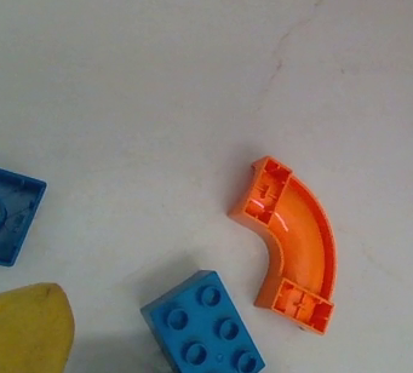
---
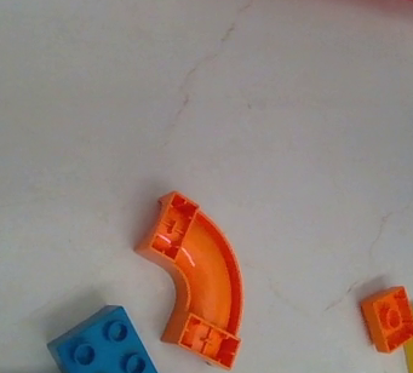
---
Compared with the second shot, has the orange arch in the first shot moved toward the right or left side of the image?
right
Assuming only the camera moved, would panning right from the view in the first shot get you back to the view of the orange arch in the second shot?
yes
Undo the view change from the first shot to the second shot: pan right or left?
left
